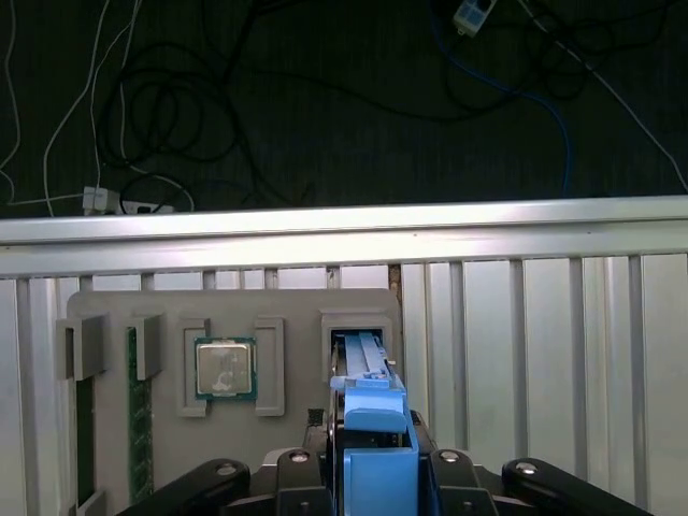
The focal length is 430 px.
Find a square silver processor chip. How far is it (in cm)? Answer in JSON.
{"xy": [223, 359], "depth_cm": 25.3}
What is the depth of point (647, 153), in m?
1.132
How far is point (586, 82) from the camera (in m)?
1.125
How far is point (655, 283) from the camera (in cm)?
28.0
